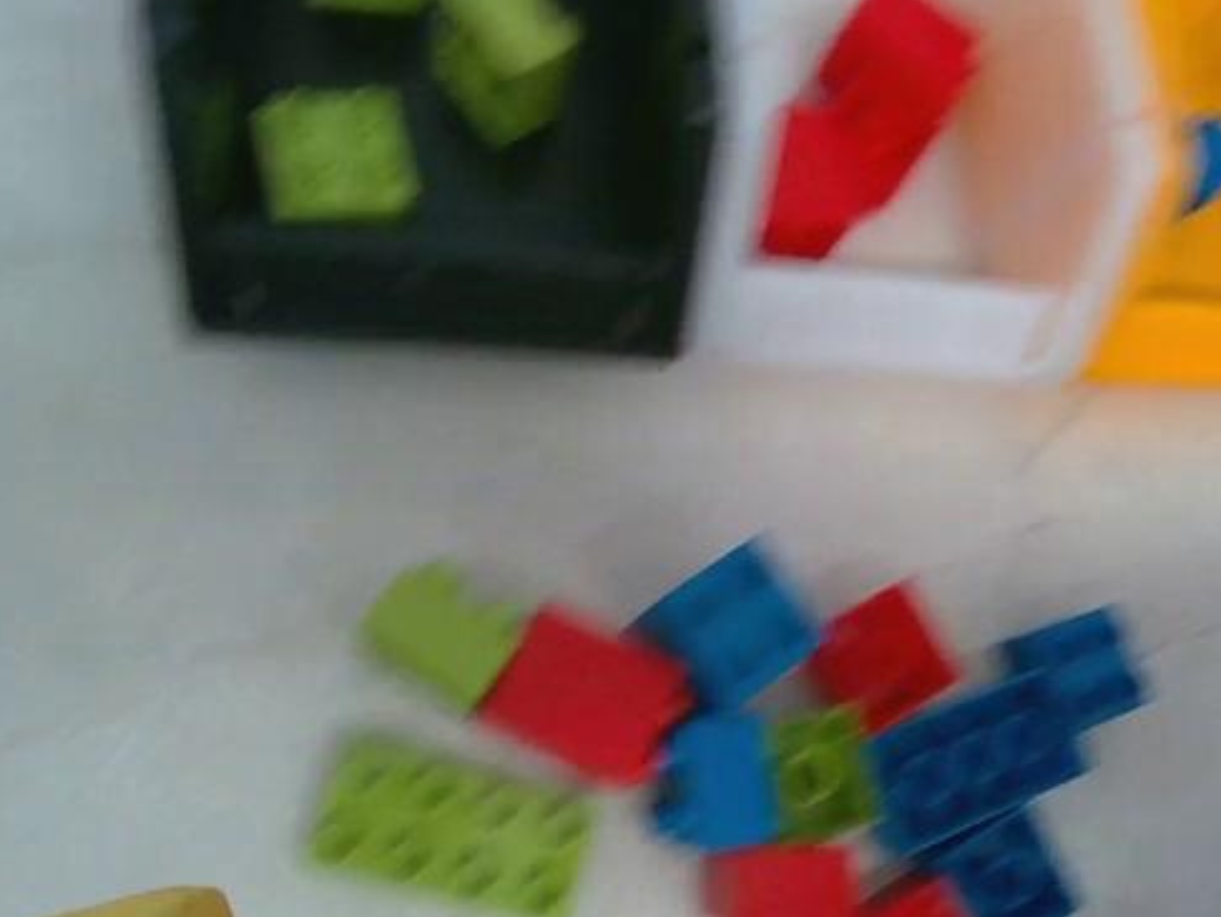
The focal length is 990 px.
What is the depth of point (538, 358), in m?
0.281
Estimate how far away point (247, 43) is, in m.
0.260
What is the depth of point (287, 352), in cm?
26.0
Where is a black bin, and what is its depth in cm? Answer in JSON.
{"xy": [438, 300], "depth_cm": 23.8}
